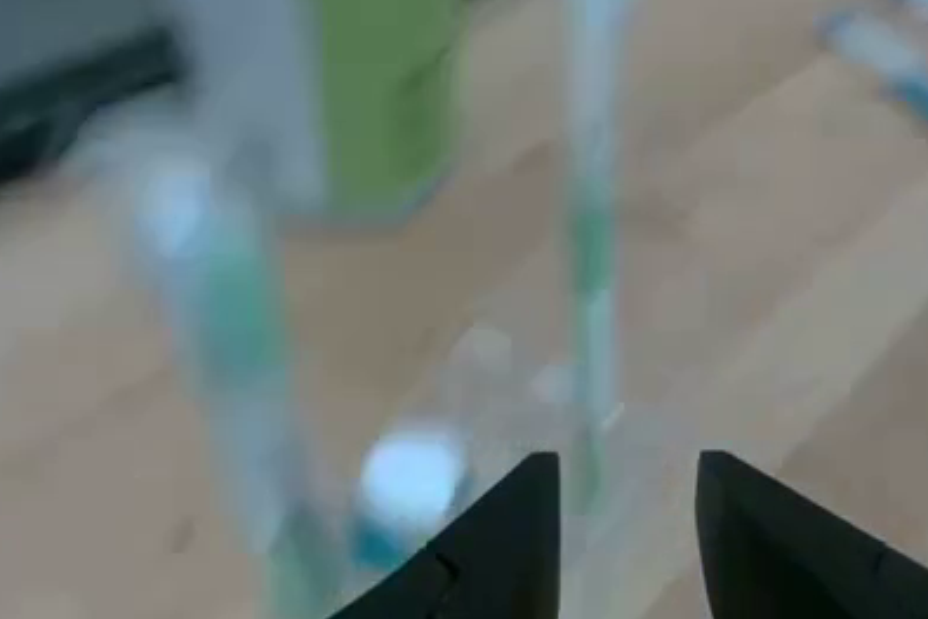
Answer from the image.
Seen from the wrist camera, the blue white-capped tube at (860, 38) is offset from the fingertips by 176mm right.
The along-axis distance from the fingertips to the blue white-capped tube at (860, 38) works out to 406mm.
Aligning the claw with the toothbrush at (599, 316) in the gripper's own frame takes 8mm right and 46mm down.
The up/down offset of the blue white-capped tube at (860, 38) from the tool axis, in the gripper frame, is 73mm up.
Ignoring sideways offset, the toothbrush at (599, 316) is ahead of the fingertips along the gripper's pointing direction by 217mm.
